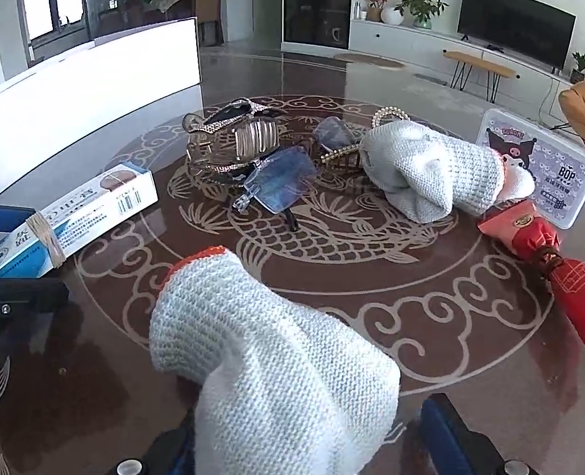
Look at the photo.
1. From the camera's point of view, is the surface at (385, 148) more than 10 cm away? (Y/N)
Y.
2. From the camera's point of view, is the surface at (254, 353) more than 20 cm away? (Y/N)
N.
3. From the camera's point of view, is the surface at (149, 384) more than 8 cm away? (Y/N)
Y.
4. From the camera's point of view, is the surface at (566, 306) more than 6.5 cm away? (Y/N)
Y.
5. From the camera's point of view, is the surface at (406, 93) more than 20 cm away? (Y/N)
Y.
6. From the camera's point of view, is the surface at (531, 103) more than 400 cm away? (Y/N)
N.
